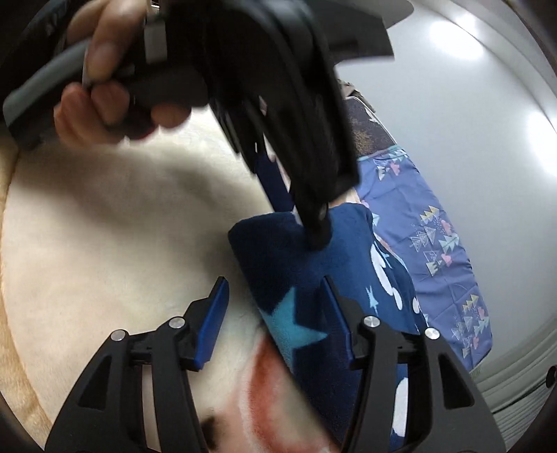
Say the depth of the point at column 356, row 328. Report lengths in cm.
7.5 centimeters
Which object, the point at column 365, row 75 or the point at column 290, row 300, has more distance to the camera?
the point at column 365, row 75
What distance is the point at column 384, row 208 from the camera at? Report lengths in cm.
100.6 centimeters
which one closer to camera, the point at column 385, row 220 or the point at column 267, row 272?
the point at column 267, row 272
